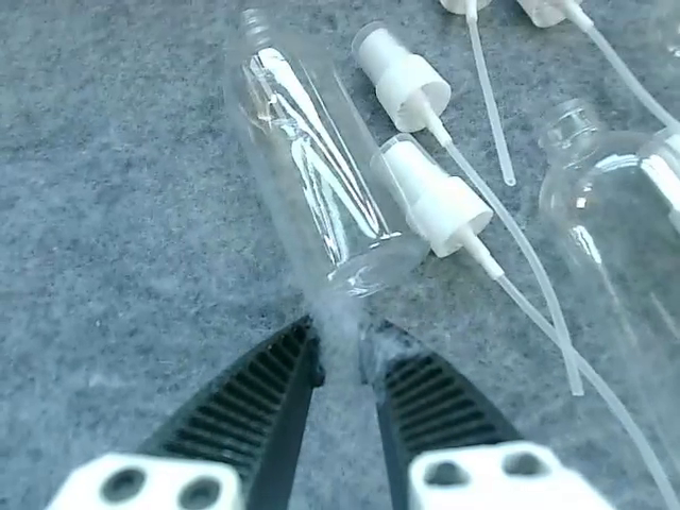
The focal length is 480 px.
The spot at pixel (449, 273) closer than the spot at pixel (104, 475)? no
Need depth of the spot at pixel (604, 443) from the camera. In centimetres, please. Estimated at 14.1 centimeters.
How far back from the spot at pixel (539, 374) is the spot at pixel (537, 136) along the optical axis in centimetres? by 2.7 centimeters
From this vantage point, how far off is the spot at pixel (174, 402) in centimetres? 15.7 centimeters, roughly.
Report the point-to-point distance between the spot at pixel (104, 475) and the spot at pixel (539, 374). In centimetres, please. Just about 12.3 centimeters.
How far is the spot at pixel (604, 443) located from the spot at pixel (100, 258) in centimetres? Somewhere around 17.7 centimeters.
